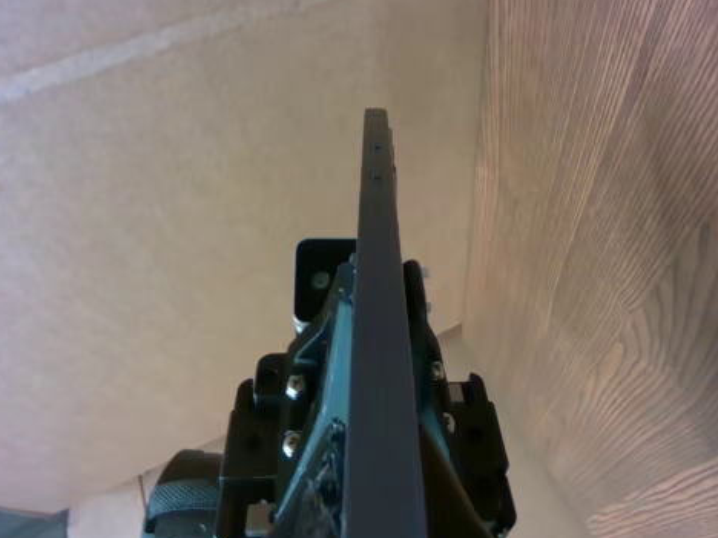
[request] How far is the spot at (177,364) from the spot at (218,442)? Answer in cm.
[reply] 28.7 cm.
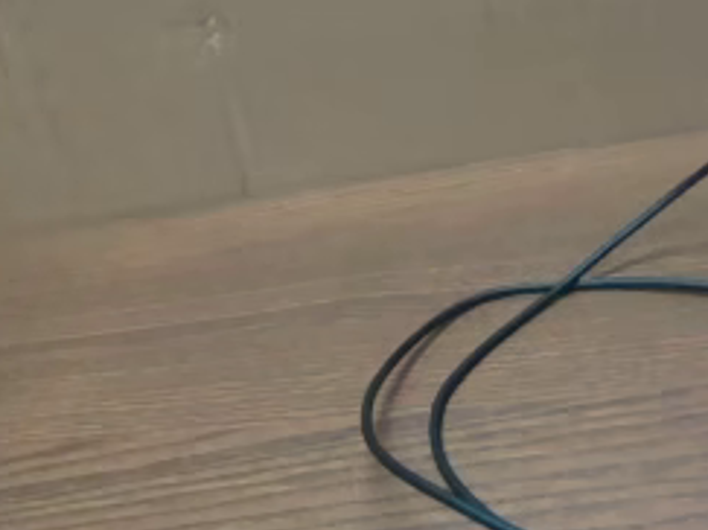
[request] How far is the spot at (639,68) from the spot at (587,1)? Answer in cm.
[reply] 5.4 cm.
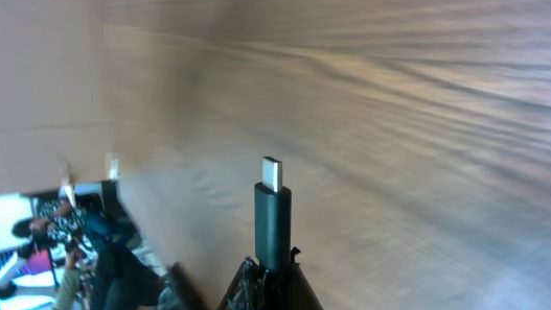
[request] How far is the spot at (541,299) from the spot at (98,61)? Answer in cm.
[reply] 87.7 cm.
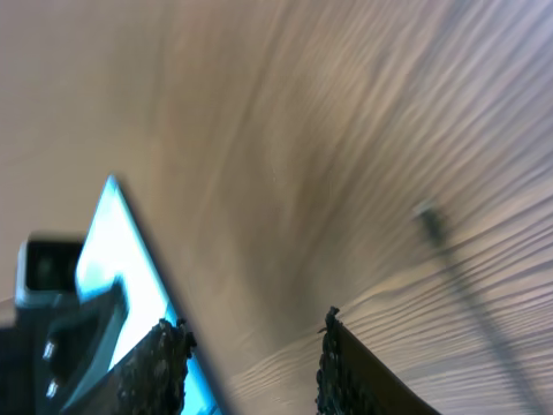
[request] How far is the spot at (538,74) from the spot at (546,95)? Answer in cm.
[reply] 1.1 cm.
